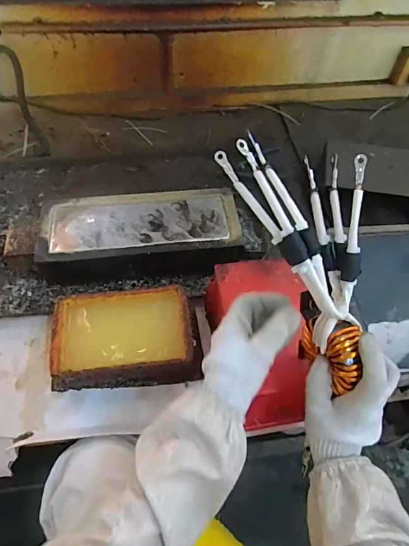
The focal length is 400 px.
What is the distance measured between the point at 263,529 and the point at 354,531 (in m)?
0.935

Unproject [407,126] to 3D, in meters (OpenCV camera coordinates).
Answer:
(0.530, -0.382, 1.033)

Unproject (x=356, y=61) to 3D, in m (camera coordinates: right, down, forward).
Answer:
(0.394, -0.548, 1.026)

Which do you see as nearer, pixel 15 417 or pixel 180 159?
pixel 15 417

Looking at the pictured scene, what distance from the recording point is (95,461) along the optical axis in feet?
1.646

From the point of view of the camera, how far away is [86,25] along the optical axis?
0.850 m

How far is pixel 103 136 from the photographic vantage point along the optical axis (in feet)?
3.149

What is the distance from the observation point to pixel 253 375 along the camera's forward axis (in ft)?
1.257

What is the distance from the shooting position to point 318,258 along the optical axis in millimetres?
399

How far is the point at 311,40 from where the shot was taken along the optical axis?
96.4cm

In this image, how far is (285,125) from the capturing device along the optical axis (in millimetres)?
1030

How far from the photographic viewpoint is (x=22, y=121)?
38.40 inches

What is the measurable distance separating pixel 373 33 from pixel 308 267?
88.4 centimetres

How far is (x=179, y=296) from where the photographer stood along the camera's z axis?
0.618 meters

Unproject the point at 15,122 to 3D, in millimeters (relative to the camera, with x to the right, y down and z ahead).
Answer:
(-466, -372, 975)

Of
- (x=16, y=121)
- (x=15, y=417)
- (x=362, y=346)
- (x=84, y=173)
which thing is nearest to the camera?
(x=362, y=346)

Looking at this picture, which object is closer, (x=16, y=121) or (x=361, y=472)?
(x=361, y=472)

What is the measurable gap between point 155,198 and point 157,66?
437 mm

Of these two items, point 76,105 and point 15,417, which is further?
point 76,105

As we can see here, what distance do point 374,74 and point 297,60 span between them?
9.09 inches

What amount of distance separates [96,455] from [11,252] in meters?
0.353

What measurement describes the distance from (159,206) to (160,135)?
13.38 inches

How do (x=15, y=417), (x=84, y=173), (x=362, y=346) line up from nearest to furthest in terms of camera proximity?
(x=362, y=346) → (x=15, y=417) → (x=84, y=173)
